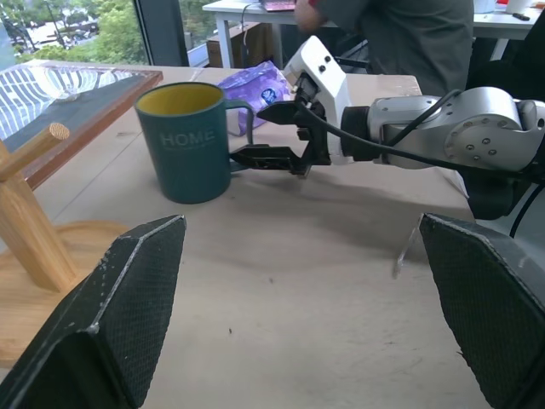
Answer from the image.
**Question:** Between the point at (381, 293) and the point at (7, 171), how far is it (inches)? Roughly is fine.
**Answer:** 10 inches.

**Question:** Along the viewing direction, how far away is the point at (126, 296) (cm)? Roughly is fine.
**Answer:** 6 centimeters.

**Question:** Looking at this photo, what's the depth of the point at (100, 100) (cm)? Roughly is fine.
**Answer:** 53 centimeters.

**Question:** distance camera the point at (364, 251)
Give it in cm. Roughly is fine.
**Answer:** 28 centimeters.

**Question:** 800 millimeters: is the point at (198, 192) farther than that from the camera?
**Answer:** No.

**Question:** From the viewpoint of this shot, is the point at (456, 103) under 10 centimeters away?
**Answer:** No.

